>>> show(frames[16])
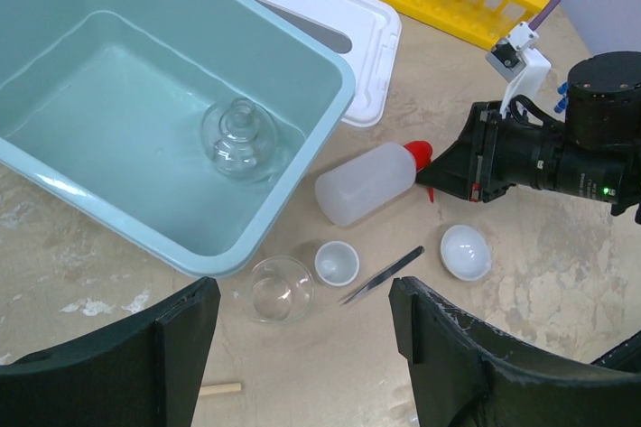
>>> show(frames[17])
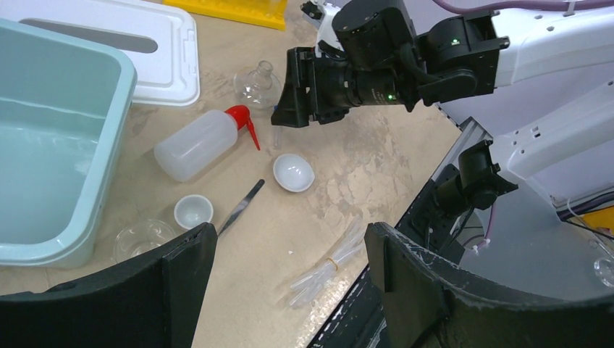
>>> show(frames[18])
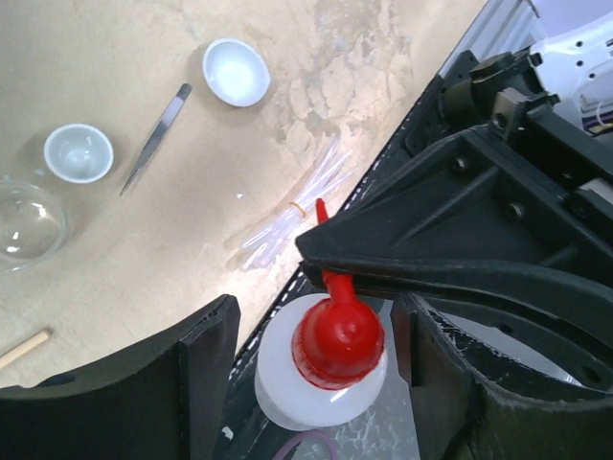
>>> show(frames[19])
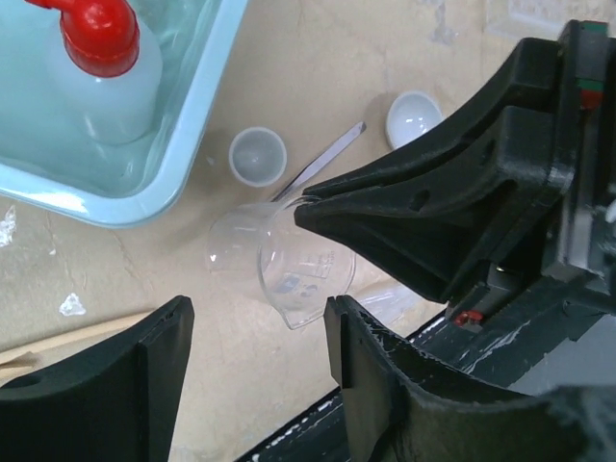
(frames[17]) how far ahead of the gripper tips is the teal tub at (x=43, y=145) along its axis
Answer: 19.8cm
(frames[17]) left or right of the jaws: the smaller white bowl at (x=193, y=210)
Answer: Left
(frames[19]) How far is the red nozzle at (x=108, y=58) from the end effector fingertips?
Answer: 13.3cm
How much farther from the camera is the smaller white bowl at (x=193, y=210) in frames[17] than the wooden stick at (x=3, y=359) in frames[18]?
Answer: 7.9cm
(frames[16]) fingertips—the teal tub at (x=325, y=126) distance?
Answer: 17.5cm
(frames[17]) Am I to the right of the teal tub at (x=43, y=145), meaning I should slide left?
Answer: Yes
